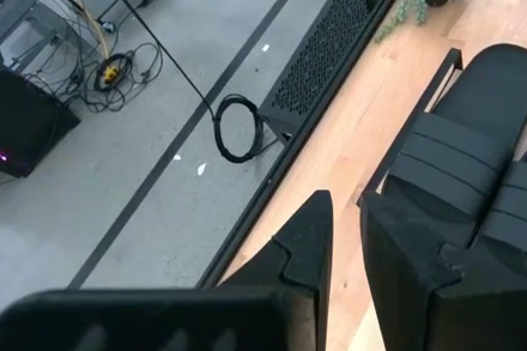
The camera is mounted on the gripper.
How close are the fingertips to the black slide at (455, 157), distance-wise? 24.4 centimetres
